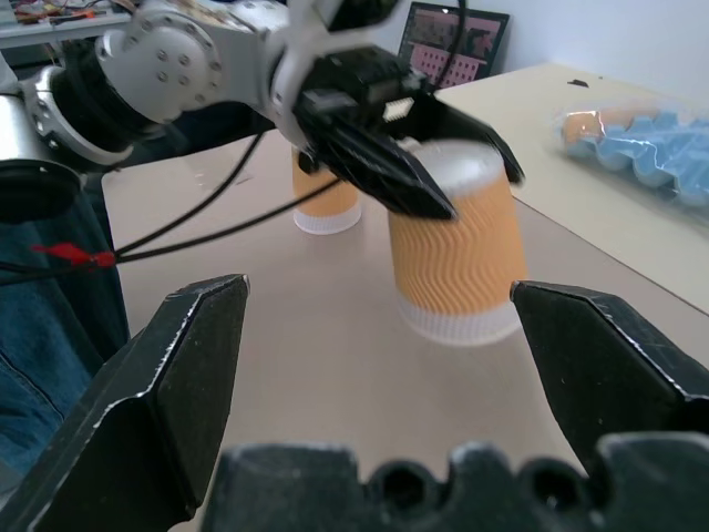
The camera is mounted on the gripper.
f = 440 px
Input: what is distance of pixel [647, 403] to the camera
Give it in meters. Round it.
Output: 0.06
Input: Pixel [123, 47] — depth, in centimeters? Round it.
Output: 24
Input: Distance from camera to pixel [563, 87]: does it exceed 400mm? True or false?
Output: true
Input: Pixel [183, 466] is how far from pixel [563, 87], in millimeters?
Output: 810
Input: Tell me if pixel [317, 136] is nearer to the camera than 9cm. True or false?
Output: false
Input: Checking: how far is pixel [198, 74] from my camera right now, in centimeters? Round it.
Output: 25
